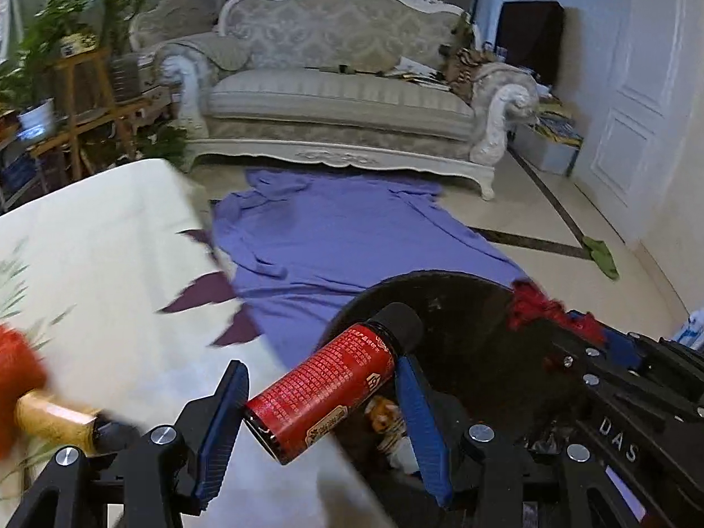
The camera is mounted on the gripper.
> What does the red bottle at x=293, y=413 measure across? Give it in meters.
It measures about 0.022 meters.
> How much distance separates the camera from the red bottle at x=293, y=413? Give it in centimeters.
About 9.7 centimeters from the camera.
